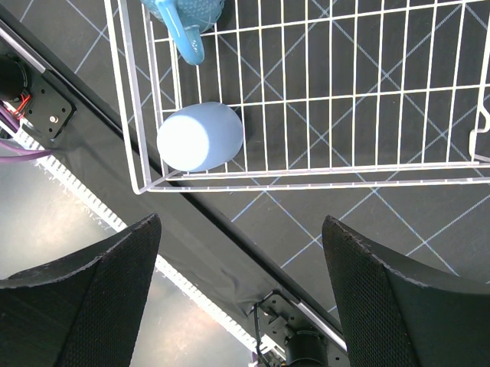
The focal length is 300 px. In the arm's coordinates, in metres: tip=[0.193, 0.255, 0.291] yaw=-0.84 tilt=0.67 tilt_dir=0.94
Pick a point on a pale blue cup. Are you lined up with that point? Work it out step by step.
Pale blue cup: at (200, 138)
Where the gripper would land if lowered vertically: (275, 152)
Error right in the image ≈ -0.059 m
Error up in the image ≈ 0.030 m
Image right, in the arm's axes = (cos(yaw), sin(yaw)) = (cos(-0.84), sin(-0.84)) = (0.667, -0.745)
Image up, in the arm's axes = (-sin(yaw), cos(yaw)) = (0.745, 0.667)
Move = error right × image right + error up × image up = -0.059 × (0.667, -0.745) + 0.030 × (0.745, 0.667) = (-0.017, 0.064) m
New position = tip + move = (0.193, 0.255) + (-0.017, 0.064) = (0.176, 0.319) m
Distance to move = √((-0.017)² + 0.064²) = 0.066 m
Lined up (within 0.02 m)? 0.066 ≥ 0.02, so no
